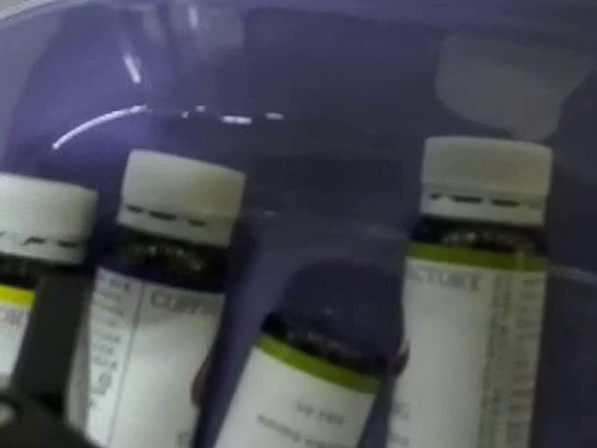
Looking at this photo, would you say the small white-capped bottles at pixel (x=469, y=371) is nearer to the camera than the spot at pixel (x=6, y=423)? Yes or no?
no
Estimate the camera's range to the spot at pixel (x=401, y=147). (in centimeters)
20.3
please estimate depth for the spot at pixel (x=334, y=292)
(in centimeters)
20.3
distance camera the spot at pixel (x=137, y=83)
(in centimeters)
20.2
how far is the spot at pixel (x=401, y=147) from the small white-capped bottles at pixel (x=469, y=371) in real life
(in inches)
1.8
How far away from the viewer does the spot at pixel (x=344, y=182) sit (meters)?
0.203
